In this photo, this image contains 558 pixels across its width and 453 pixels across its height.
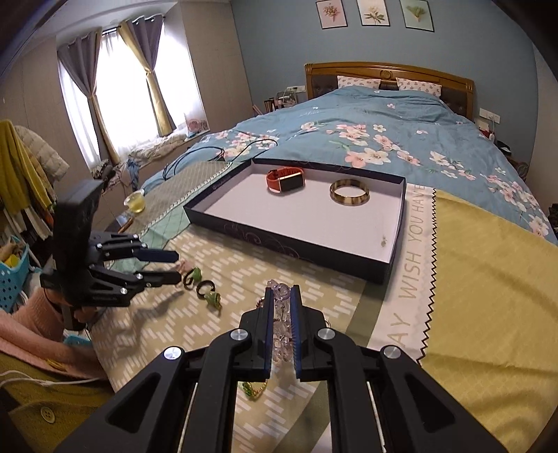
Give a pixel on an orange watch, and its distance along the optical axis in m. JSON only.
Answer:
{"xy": [286, 179], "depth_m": 0.334}

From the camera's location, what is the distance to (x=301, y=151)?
23.78 inches

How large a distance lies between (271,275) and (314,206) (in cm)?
13.0

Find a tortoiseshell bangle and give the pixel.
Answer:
[349, 192]

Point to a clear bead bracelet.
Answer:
[281, 329]

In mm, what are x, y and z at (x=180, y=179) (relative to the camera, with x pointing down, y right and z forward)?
(-157, -255, 489)

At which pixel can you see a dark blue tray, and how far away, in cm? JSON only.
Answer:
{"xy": [299, 244], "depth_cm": 21.8}

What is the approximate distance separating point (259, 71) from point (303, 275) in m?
3.010

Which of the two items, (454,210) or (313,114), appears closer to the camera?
(454,210)

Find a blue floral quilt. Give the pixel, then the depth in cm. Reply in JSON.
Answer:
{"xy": [366, 132], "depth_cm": 70.9}

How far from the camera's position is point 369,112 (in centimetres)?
101.2

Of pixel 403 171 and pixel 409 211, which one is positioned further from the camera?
pixel 403 171

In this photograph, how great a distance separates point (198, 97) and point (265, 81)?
0.917 metres

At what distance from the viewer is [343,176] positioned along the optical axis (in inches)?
13.16

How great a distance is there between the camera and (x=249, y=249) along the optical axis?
264 mm

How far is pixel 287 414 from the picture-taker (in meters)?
0.122

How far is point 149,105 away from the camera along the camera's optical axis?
180.3 centimetres

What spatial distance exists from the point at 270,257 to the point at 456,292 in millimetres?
217

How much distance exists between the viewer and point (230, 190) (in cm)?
38.6

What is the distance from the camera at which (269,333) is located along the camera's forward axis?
3.39 inches

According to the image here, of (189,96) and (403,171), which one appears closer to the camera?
(403,171)

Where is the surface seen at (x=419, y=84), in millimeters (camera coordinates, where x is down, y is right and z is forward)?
(-1372, 1217, 1187)
